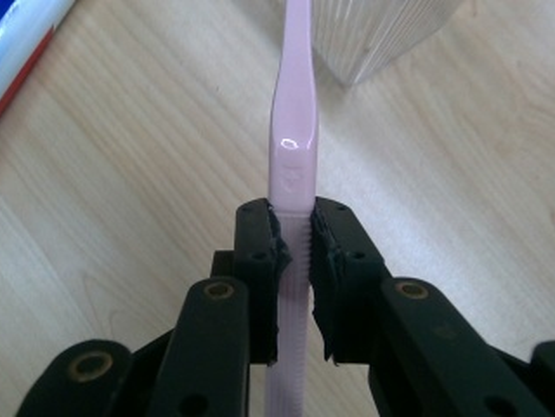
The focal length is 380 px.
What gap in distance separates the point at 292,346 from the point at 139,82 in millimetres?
196

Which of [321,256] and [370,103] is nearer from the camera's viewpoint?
[321,256]

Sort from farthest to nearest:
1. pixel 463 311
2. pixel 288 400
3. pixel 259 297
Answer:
pixel 463 311 → pixel 288 400 → pixel 259 297

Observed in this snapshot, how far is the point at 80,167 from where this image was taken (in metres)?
0.229

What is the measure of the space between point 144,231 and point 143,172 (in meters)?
0.036

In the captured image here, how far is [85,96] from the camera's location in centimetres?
23.2

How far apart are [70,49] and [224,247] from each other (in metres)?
0.162

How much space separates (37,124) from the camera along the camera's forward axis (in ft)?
0.758

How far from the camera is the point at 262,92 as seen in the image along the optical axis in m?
0.231

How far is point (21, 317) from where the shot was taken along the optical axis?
222 mm

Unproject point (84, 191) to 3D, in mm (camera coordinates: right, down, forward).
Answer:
(-120, -10, 228)

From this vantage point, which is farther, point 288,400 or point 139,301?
point 139,301

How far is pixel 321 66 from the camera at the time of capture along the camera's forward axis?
23.2 centimetres

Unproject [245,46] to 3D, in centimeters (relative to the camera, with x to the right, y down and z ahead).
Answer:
(-2.0, -10.1, 23.3)

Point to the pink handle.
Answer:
(290, 164)

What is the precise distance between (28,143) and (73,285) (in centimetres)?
9.5

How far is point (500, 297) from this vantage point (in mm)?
222

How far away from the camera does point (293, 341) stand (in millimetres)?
103
